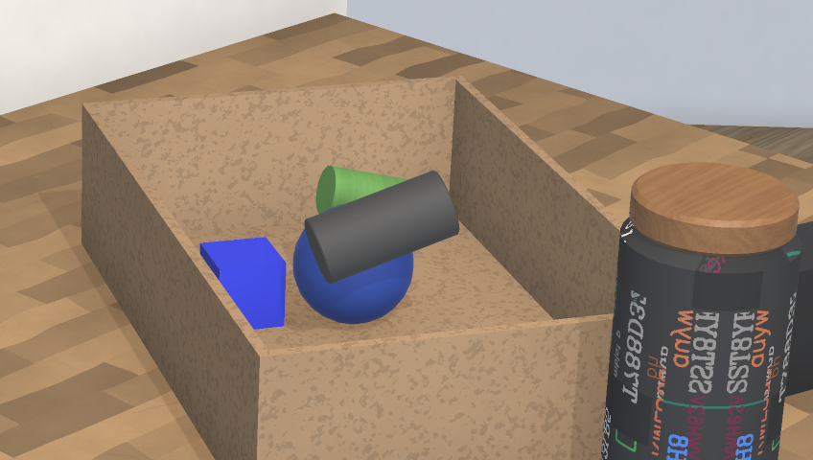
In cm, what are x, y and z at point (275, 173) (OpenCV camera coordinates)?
(-6.7, -2.9, 137.3)

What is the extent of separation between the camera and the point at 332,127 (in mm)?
1374

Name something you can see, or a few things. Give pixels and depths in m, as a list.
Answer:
- jar (702, 315): 1.050 m

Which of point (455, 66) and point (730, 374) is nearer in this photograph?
point (730, 374)

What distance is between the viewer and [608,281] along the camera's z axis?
122.6cm

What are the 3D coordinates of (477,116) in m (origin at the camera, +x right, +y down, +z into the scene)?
(0.036, -0.057, 1.363)

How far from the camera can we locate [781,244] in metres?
1.053

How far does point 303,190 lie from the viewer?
1.382m

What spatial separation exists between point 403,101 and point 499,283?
11.7 centimetres

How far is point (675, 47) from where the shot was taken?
395.0 centimetres

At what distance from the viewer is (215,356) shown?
1.133 metres

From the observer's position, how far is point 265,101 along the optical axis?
1355 millimetres

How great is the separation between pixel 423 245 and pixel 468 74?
41.1cm

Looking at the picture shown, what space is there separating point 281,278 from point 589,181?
0.879 ft

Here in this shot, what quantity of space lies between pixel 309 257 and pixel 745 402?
0.262 m

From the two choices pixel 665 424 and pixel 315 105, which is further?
pixel 315 105

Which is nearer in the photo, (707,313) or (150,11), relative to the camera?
(707,313)

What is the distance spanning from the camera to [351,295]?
1.246 m
